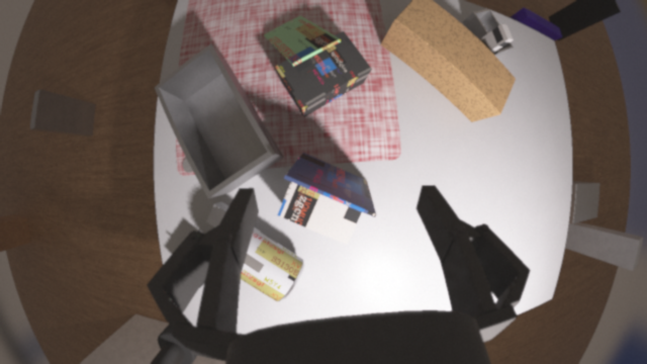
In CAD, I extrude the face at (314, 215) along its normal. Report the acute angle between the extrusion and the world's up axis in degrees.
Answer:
0
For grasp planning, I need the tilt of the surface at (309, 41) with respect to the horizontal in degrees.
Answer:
34
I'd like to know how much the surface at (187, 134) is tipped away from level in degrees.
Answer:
90
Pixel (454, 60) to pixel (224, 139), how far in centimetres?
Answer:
35.5
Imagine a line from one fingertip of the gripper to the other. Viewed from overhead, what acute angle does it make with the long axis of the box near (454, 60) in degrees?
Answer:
37
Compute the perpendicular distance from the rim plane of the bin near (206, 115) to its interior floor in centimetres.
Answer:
7.7
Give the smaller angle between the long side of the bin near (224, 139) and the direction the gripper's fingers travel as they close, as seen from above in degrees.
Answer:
59
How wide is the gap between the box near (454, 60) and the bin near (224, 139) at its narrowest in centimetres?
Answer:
22.9
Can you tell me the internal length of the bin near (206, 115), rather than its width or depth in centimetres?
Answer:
16.3
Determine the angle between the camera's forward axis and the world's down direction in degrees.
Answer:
4
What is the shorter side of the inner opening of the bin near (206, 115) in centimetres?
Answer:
8.6
